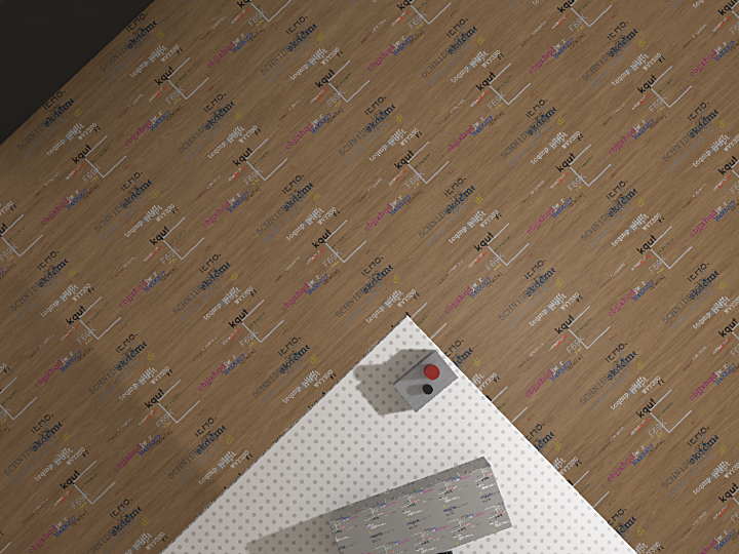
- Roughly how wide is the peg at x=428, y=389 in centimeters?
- Roughly 1.4 centimeters
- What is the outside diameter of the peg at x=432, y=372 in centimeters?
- Roughly 2.0 centimeters
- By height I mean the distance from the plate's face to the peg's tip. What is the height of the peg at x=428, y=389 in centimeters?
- Roughly 1.6 centimeters
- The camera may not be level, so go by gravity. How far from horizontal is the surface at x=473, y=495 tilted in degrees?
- Roughly 0°
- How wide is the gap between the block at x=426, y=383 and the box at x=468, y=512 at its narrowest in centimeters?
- Roughly 9.6 centimeters
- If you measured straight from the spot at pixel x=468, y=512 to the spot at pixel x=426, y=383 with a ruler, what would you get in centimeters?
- Roughly 18.2 centimeters
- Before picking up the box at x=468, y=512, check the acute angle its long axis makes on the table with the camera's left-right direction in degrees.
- Roughly 20°
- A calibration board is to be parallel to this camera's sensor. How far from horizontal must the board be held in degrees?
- Roughly 3°
